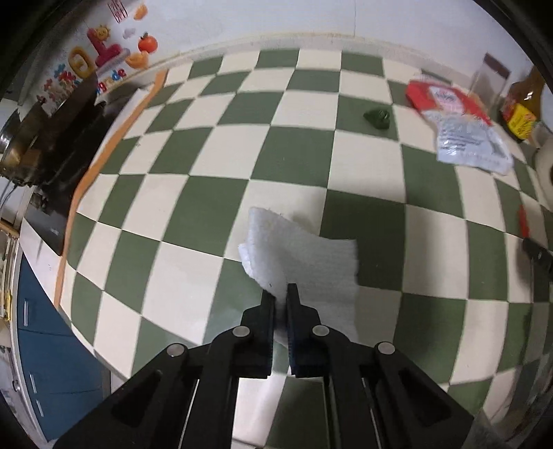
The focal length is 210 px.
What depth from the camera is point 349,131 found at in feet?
0.655

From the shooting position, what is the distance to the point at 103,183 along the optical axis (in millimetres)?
242

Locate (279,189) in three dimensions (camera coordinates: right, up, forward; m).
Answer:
(0.001, 0.040, 0.186)

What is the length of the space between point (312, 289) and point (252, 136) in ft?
0.573

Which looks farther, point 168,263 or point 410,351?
point 168,263

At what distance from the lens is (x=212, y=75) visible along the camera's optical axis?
0.298 meters

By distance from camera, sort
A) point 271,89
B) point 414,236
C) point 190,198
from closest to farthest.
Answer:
point 414,236, point 190,198, point 271,89

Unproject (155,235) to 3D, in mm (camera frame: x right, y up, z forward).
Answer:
(-123, 0, 190)

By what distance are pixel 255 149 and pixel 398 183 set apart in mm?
146

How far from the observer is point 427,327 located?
0.408 feet

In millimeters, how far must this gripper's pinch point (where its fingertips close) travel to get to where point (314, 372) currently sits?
67

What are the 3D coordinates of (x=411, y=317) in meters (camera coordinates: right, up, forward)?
(0.103, -0.064, 0.130)

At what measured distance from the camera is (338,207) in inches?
6.73

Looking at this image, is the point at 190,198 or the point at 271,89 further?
the point at 271,89

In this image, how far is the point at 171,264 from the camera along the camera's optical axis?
0.176 m

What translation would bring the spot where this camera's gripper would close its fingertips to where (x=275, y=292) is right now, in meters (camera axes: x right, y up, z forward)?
(-0.001, 0.001, -0.008)

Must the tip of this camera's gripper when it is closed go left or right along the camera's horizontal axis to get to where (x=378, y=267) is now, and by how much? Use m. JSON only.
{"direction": "right", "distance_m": 0.077}

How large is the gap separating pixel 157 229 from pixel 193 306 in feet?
0.294

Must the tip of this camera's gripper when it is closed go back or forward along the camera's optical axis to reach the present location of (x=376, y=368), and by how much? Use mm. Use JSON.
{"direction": "back", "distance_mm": 71}

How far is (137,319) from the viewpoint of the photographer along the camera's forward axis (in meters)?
0.161

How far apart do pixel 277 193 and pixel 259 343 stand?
133 millimetres

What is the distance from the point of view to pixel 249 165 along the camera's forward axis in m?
0.201

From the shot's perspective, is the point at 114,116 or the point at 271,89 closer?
the point at 271,89

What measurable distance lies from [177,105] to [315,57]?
248mm

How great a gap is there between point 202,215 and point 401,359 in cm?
18.6

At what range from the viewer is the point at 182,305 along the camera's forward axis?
16.1 cm

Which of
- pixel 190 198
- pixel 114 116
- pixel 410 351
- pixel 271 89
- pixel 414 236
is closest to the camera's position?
pixel 410 351
